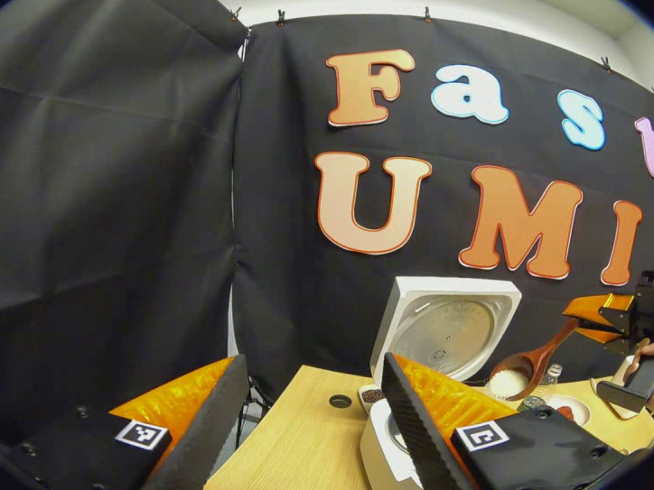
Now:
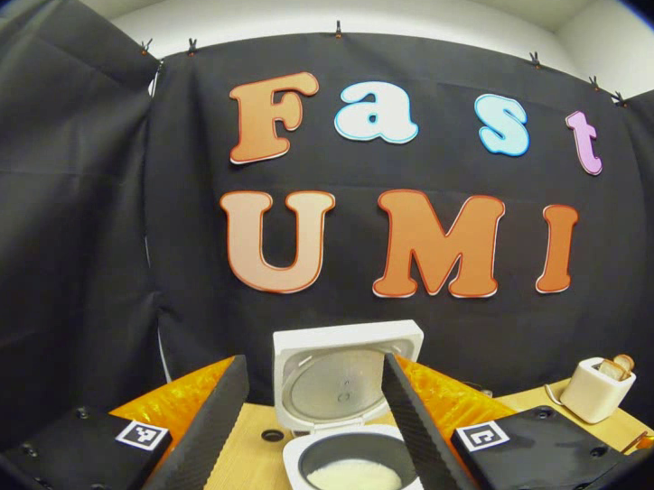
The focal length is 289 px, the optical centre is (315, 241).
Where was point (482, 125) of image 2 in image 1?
[565, 118]
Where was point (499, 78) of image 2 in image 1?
[577, 76]
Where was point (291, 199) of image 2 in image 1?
[388, 164]
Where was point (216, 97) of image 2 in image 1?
[310, 65]
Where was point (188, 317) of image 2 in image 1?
[266, 275]
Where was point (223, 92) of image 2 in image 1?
[318, 60]
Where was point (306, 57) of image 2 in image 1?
[399, 36]
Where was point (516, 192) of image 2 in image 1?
[592, 183]
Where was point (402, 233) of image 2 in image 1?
[491, 207]
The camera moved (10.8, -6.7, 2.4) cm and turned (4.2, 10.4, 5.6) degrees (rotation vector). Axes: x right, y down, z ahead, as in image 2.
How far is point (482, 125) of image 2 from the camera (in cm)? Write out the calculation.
Same point in image 1: (565, 118)
Lens distortion: too large to triangulate
Depth ≈ 69.9 cm
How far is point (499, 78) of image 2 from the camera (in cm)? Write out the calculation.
Same point in image 1: (577, 76)
Lens distortion: too large to triangulate
Depth ≈ 68.2 cm
